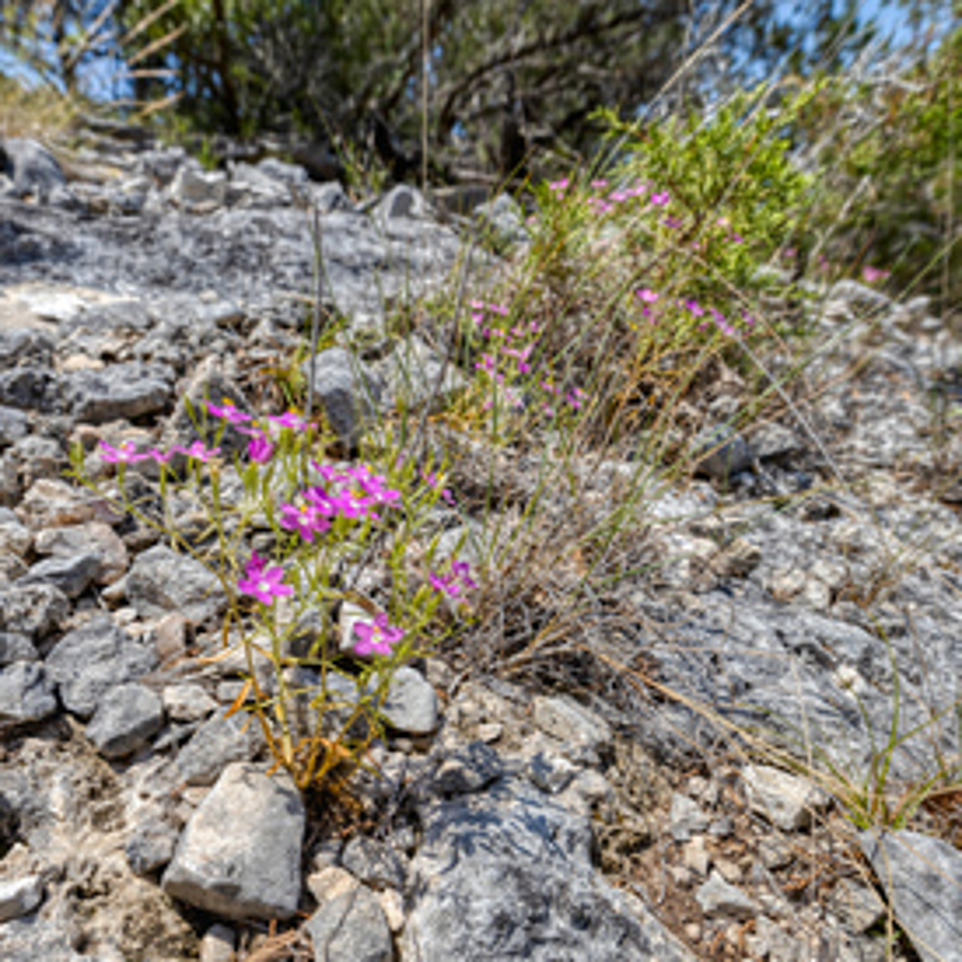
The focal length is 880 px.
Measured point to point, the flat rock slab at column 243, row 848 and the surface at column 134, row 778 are 8.0 cm apart.
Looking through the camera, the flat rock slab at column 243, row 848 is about 41.2 cm away.
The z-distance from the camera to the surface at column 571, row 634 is 55.8 cm.
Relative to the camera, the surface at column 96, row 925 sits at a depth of 40.1 cm.
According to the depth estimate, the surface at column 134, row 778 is 45.4 cm from the camera.
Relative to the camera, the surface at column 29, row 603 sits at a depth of 50.1 cm.
